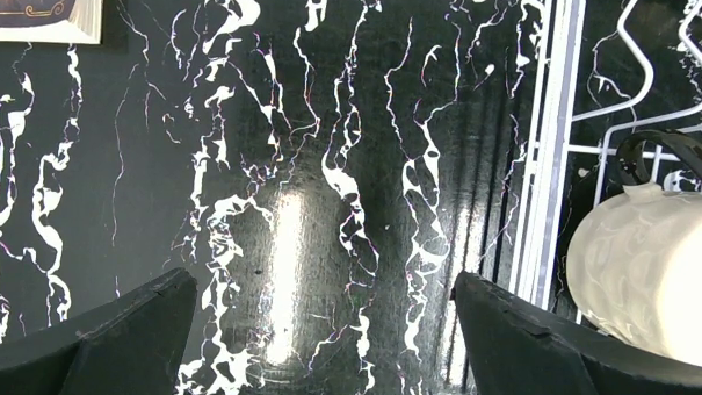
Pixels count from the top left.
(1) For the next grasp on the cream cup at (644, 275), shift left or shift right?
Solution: right
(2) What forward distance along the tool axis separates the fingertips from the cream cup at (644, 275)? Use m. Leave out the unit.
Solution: 0.028
